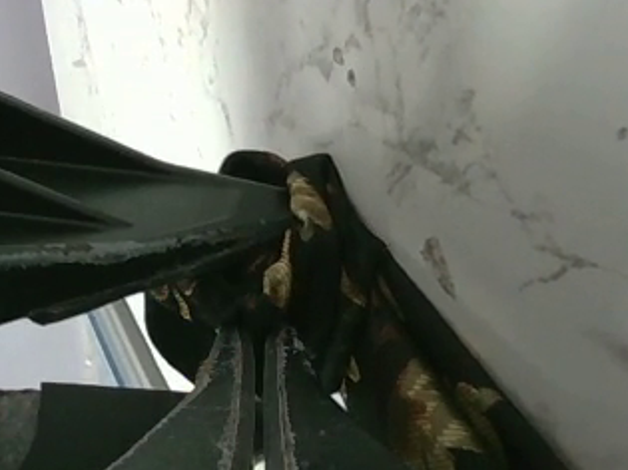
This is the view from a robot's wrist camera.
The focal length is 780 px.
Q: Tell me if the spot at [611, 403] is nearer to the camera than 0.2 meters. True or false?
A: true
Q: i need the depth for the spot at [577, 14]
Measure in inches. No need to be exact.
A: 4 inches
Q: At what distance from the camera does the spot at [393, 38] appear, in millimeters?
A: 129 millimeters
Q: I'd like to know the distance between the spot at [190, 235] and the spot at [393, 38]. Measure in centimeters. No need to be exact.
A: 5 centimeters
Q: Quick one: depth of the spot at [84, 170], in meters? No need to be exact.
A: 0.15 meters
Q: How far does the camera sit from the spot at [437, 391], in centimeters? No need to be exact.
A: 13 centimeters
